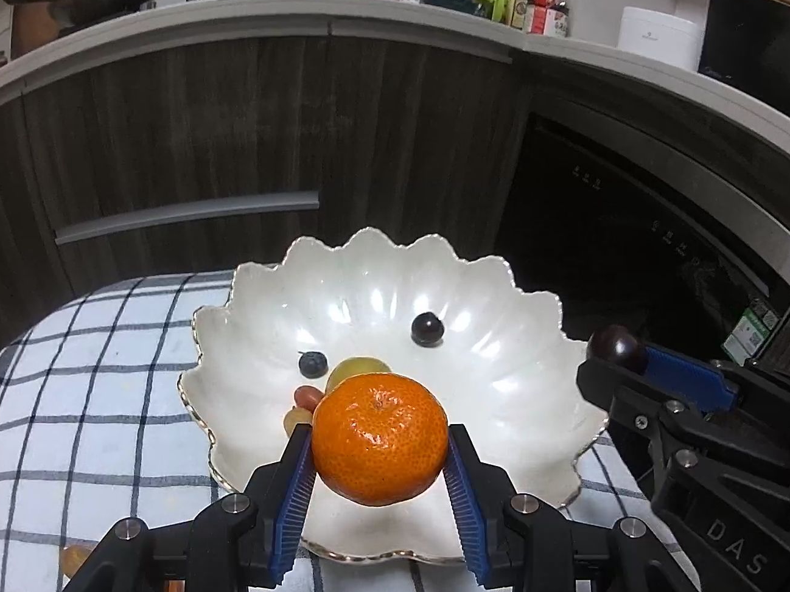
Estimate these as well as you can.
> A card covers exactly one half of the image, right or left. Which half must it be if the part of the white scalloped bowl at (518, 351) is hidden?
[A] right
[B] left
A
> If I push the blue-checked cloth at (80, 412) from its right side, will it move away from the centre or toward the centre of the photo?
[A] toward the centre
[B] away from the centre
B
